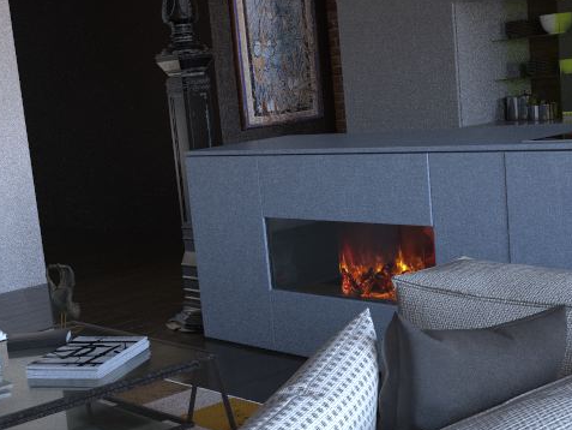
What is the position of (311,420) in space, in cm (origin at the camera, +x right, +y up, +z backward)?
(3, -27, -138)

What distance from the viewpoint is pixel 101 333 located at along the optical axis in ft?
10.6

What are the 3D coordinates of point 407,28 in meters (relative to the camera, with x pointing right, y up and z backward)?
(0.73, 1.12, -6.60)

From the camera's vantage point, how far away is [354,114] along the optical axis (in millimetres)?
7042

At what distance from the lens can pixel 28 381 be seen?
2747 millimetres

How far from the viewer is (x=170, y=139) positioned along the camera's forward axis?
26.0 ft

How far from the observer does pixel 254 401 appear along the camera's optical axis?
3747mm

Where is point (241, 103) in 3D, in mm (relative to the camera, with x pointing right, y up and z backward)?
(-314, 773, -7509)

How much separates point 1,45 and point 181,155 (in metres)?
1.97

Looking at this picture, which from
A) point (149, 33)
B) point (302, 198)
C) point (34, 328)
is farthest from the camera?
point (149, 33)

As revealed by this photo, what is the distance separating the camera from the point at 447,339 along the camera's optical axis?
154cm

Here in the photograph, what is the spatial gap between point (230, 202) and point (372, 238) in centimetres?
78

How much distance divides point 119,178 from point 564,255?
5.71 meters

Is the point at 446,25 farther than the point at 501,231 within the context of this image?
Yes

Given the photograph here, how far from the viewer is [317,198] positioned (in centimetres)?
404

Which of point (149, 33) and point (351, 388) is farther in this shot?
point (149, 33)

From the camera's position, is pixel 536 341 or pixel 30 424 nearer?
pixel 536 341

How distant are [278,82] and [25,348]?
485 centimetres

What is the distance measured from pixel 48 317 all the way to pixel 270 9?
3119mm

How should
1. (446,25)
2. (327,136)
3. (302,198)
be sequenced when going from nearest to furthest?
1. (302,198)
2. (327,136)
3. (446,25)

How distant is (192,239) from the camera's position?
4959mm

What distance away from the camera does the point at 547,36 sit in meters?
6.71

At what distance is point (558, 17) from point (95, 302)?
10.0ft
